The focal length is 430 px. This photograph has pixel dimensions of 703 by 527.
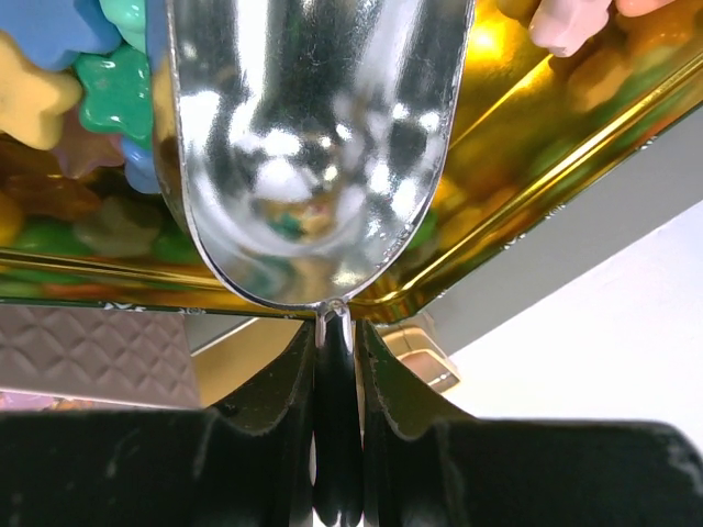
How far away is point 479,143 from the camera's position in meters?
0.18

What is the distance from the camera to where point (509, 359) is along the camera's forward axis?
0.49 metres

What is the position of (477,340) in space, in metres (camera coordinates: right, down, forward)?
(0.151, 0.089, 0.517)

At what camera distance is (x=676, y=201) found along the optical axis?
0.37 meters

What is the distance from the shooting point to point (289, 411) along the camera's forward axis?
0.07 meters

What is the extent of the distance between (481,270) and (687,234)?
0.25 m

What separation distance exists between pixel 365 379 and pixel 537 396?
17.27 inches

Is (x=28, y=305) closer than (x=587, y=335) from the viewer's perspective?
Yes

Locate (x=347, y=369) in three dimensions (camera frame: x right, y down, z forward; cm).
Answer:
(-0.1, 2.5, 10.7)

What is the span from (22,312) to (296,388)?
86 millimetres

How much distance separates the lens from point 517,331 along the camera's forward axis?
491 mm

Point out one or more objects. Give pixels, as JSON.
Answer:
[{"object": "silver scoop", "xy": [313, 144]}]

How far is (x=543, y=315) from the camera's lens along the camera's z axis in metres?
0.48

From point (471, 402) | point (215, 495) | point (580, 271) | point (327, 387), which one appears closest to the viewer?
point (215, 495)

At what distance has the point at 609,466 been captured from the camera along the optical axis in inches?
1.24

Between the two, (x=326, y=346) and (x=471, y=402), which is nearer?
(x=326, y=346)

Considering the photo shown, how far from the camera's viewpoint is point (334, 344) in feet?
0.37

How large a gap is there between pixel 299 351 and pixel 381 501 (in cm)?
4.9
